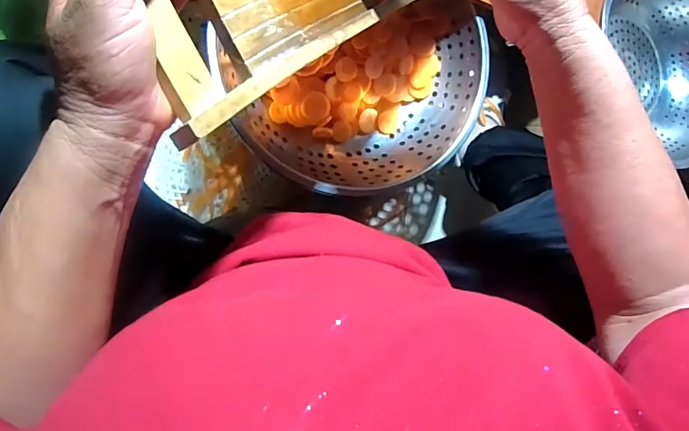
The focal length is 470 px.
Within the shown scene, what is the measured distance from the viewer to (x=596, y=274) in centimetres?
27.8

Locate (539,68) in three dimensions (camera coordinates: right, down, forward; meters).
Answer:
(0.119, -0.091, 0.260)

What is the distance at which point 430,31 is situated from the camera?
22.69 inches

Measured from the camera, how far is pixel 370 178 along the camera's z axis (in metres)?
0.538

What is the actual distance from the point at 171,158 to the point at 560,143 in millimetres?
535

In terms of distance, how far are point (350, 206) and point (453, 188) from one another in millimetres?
196

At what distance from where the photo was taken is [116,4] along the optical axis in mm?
163

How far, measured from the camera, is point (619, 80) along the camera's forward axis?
0.230 m

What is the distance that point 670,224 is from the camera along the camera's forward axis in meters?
0.233

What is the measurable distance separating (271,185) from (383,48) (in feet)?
0.962

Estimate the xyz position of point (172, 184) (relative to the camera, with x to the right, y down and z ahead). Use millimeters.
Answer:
(-254, -43, 655)

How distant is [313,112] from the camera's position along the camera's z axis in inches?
21.64

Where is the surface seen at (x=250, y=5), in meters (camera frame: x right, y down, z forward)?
(-0.056, -0.117, 0.242)

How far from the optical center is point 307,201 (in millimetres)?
750

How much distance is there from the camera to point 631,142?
0.775 feet
